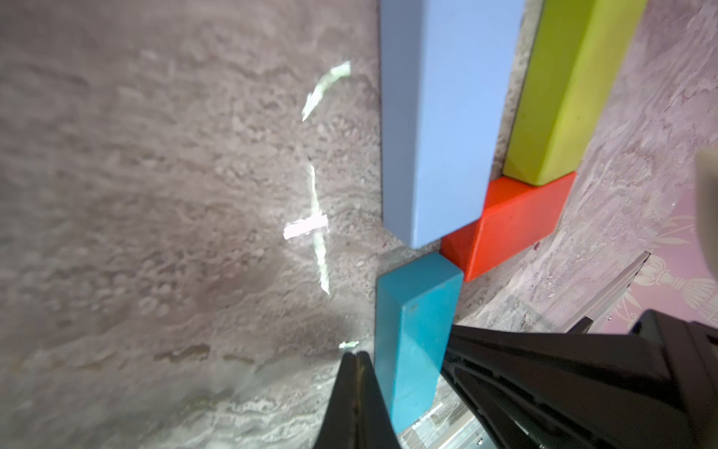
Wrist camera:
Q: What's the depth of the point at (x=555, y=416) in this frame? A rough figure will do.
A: 9 centimetres
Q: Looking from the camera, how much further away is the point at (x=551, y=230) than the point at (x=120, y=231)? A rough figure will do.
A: 7 centimetres
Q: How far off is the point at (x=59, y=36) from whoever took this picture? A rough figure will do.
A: 3 centimetres
